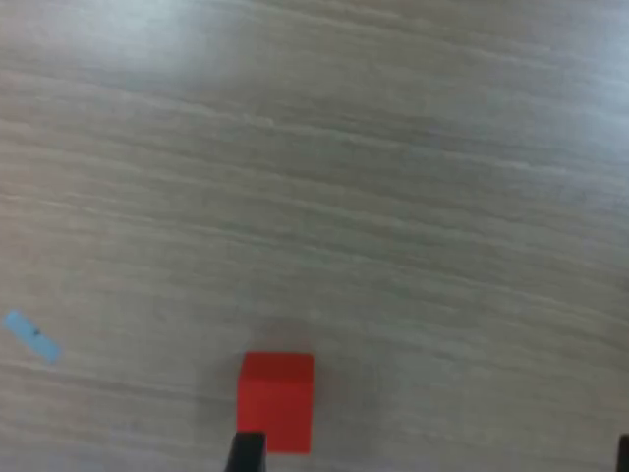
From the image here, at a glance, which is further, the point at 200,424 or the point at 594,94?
the point at 200,424

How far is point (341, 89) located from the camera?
20.5cm

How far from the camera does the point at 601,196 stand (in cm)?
21.1

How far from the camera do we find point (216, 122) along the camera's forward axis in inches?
8.15

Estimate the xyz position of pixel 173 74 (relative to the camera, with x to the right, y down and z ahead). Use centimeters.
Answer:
(-4.7, -5.5, 20.4)

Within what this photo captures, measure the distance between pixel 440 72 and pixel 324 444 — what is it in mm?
142

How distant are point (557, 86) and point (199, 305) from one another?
14.6 centimetres

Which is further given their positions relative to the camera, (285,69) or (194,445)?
(194,445)

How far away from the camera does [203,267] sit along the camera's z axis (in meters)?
0.216

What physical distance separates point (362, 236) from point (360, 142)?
33 millimetres

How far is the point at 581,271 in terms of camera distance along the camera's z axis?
21.6 centimetres

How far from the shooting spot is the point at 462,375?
0.733 feet

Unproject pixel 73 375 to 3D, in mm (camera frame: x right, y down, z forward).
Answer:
(-88, 51, 223)

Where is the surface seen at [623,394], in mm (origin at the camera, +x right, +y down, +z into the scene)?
(115, 58, 225)

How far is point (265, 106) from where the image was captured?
0.206 m

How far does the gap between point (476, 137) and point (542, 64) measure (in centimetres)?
3.1

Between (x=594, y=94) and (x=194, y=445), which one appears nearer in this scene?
(x=594, y=94)

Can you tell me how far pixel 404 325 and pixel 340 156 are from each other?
66mm

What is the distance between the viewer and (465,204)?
212 millimetres

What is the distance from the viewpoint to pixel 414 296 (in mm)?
218

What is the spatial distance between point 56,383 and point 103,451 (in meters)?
0.031
